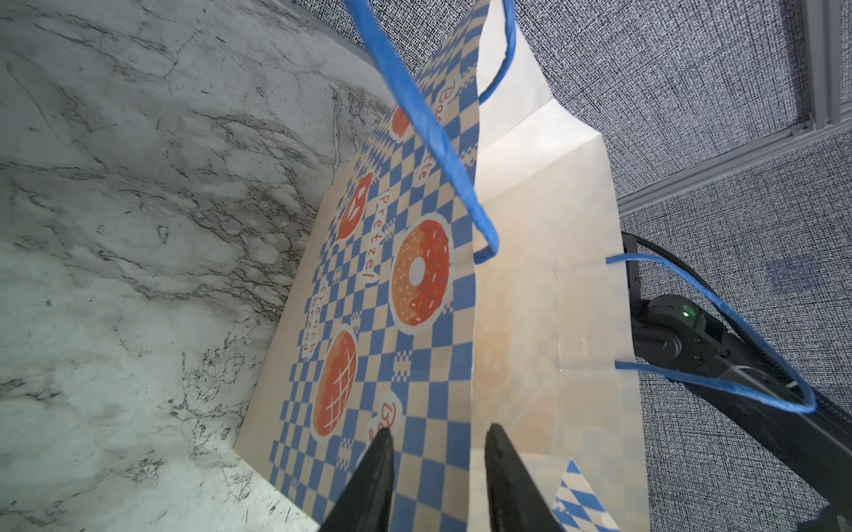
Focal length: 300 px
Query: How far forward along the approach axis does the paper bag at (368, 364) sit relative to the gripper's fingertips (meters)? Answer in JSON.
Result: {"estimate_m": 0.041}
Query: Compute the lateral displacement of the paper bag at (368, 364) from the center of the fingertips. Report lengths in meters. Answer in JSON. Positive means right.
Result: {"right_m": -0.030}
